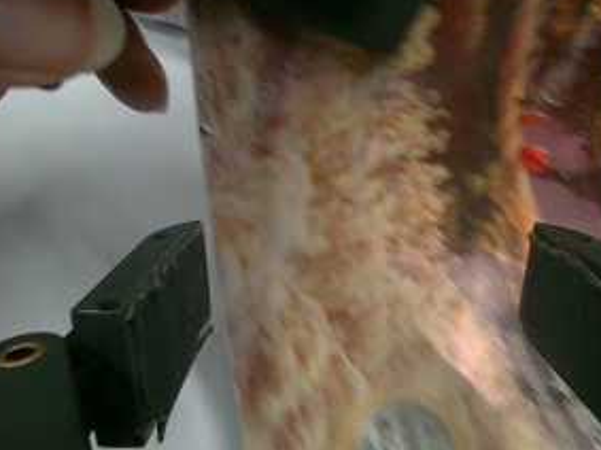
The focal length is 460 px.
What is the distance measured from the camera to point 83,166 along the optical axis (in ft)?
0.600

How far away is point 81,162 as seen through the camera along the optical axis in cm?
18.5

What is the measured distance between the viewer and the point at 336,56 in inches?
3.95

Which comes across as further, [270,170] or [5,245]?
[5,245]

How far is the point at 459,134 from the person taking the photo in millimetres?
106

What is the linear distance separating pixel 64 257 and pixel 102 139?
2.29 inches

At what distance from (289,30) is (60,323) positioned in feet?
0.363

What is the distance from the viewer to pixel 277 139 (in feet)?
0.335

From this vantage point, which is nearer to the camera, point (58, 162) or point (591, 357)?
point (591, 357)

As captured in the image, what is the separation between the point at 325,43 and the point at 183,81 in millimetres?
135

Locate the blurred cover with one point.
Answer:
(376, 257)

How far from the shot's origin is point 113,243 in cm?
16.1

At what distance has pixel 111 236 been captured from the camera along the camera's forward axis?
0.163 meters

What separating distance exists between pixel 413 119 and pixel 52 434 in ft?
0.287

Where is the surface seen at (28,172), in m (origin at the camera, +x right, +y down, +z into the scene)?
(-0.103, -0.020, 0.182)

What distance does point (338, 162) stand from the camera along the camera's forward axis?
0.102 meters

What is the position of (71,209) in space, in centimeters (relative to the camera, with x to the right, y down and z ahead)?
(-8.2, -0.6, 17.0)
